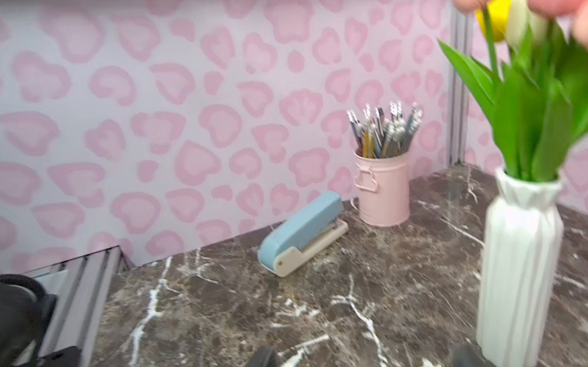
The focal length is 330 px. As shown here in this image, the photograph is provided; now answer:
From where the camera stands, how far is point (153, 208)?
630 millimetres

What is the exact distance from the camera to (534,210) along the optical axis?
224mm

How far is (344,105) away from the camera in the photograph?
0.666 metres

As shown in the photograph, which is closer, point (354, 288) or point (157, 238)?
point (354, 288)

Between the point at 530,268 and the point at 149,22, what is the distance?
0.579 m

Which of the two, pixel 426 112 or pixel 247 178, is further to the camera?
pixel 426 112

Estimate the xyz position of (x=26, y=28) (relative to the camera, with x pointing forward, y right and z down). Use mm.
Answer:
(510, -341, -191)

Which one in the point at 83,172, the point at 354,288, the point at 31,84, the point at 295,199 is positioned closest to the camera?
the point at 354,288

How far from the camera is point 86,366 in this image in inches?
16.22

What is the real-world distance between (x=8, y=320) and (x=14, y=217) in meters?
0.342

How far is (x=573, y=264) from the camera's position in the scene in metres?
0.378

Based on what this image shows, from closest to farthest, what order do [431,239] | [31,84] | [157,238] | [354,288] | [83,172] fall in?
1. [354,288]
2. [431,239]
3. [31,84]
4. [83,172]
5. [157,238]

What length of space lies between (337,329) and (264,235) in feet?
0.787

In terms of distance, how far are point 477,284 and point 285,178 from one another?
405 mm

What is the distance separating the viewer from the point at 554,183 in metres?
0.213

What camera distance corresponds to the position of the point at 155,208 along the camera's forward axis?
0.630 m

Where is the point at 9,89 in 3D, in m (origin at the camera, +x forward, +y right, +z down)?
(0.528, -0.371, -0.119)

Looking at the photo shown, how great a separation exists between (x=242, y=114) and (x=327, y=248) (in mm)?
274

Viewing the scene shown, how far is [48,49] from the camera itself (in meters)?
0.524

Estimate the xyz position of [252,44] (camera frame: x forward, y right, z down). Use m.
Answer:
(0.586, -0.065, -0.222)

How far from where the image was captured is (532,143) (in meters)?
0.206

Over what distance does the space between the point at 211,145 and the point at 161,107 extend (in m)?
0.093
